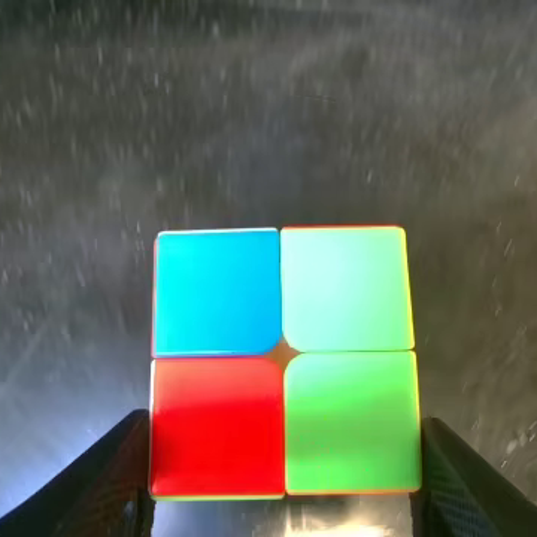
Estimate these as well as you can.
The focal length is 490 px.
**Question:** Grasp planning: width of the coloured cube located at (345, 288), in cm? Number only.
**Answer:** 2.3

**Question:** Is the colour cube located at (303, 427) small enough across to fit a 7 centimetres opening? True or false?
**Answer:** True

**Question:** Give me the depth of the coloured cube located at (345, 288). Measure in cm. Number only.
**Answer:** 9.0

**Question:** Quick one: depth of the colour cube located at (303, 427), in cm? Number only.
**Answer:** 8.5

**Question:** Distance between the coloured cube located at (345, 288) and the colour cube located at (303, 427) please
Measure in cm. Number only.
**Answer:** 2.6

